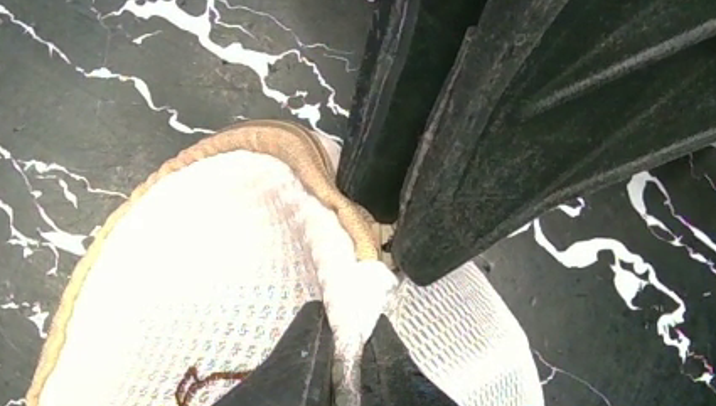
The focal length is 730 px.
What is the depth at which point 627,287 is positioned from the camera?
1.100 feet

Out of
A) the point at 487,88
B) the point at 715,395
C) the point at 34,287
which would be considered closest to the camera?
the point at 487,88

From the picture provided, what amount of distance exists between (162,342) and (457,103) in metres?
0.105

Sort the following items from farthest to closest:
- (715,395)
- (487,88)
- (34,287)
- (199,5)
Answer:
1. (715,395)
2. (199,5)
3. (34,287)
4. (487,88)

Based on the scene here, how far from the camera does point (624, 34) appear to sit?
0.112 meters

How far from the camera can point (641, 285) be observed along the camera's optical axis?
337mm

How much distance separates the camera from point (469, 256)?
0.128 m

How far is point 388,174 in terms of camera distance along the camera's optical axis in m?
0.134

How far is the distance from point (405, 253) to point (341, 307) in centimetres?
1.5

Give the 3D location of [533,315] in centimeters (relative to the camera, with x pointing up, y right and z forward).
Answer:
(-5.0, 7.8, 32.1)

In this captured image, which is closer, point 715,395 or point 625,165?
point 625,165

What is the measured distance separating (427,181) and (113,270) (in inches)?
4.53

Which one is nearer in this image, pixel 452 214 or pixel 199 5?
pixel 452 214

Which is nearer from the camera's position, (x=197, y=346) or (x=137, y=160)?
(x=197, y=346)

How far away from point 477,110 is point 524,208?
0.024 metres

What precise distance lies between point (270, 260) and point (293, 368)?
0.201 ft

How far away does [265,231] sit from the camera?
0.554ft

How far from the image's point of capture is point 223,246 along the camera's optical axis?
178 mm

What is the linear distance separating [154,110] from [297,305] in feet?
0.545

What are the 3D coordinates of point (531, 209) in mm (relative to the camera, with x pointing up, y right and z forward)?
(-1, 30, 127)

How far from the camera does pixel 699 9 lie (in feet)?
0.359

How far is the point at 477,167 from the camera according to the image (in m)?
0.118

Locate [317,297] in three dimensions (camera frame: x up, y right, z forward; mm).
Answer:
(-19, -8, 143)
